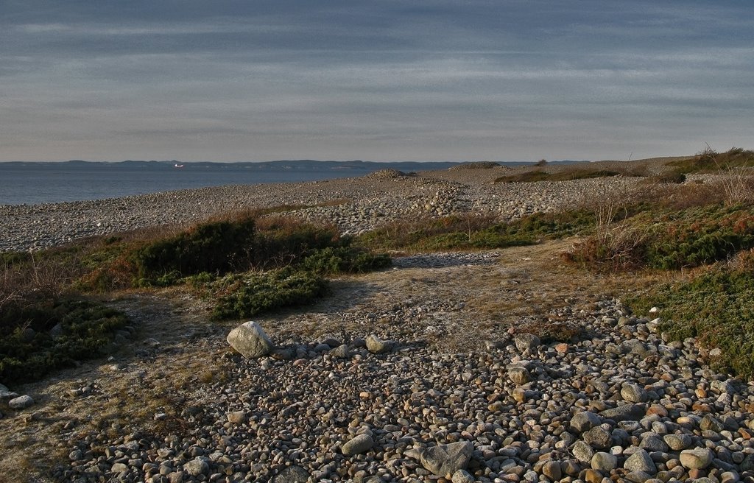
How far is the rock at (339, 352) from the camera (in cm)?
667.6
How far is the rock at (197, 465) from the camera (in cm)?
469.9
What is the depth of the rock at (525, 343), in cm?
676.2
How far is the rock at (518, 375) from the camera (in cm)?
597.3
